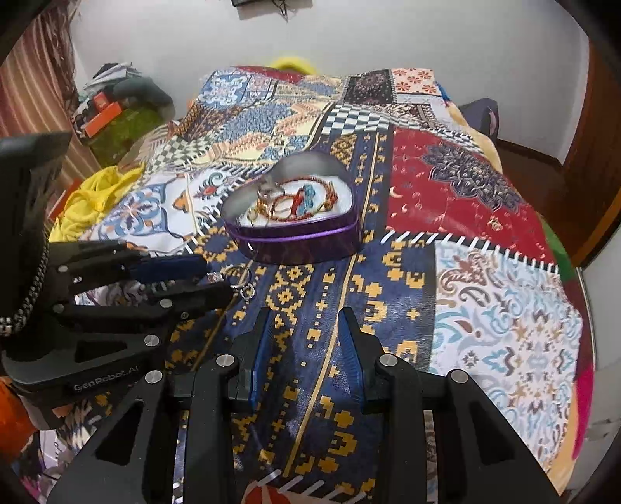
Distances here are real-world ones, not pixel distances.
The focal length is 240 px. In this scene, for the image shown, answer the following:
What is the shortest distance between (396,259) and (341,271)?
0.04 metres

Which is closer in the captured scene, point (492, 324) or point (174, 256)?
point (492, 324)

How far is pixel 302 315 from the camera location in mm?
136

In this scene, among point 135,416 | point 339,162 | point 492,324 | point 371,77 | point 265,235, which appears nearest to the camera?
point 135,416

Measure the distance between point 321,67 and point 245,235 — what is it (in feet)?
4.56

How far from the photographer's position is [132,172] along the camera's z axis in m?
0.55

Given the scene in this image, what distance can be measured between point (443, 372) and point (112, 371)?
5.60 inches

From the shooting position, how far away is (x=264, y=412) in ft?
0.33

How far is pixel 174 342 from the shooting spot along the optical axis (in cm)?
13.7

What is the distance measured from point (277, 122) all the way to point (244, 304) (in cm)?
26.8

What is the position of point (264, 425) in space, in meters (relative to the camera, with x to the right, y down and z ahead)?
(-0.019, 0.082, 0.095)

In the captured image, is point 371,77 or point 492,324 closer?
point 492,324

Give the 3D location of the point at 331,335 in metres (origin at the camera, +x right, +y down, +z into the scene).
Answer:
(0.015, 0.042, 0.123)

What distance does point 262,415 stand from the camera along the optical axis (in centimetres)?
9.9

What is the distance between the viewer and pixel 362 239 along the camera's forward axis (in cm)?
16.0

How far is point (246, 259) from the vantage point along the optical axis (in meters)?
0.17

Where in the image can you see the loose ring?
(239, 277)

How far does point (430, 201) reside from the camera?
0.17 metres
